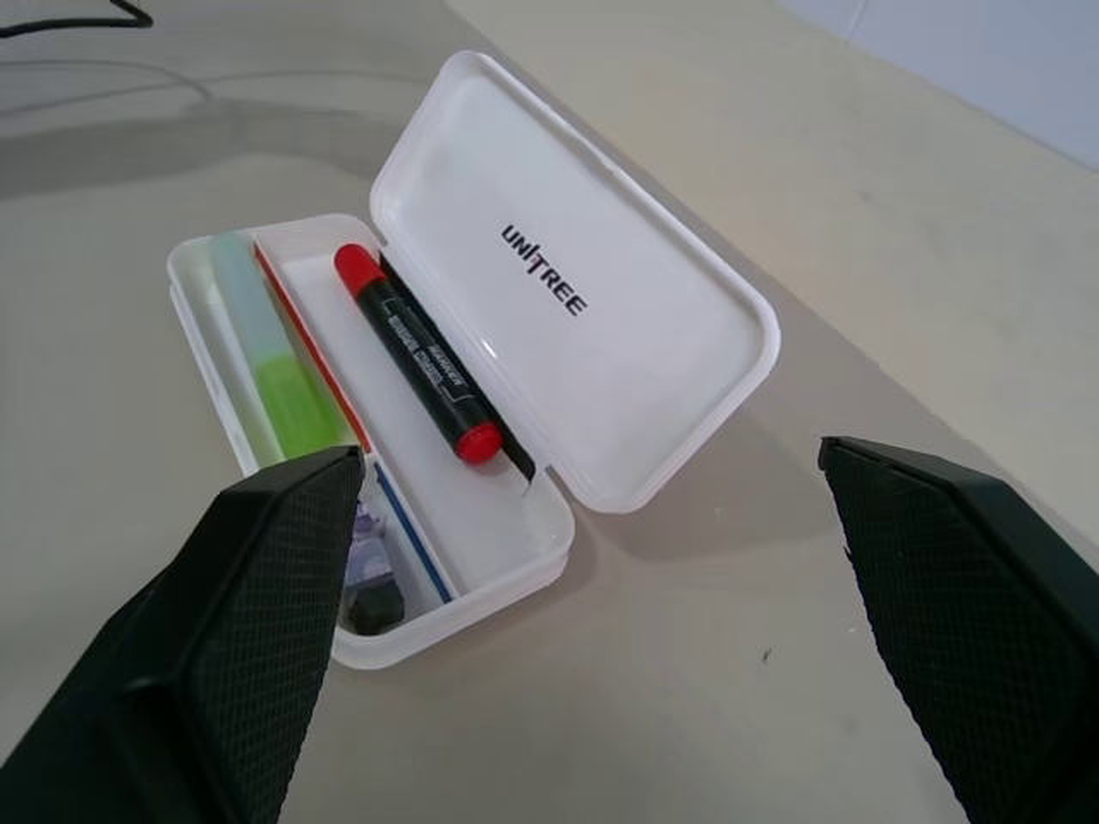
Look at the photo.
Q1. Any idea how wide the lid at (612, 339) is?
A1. Best guess: 9.3 centimeters.

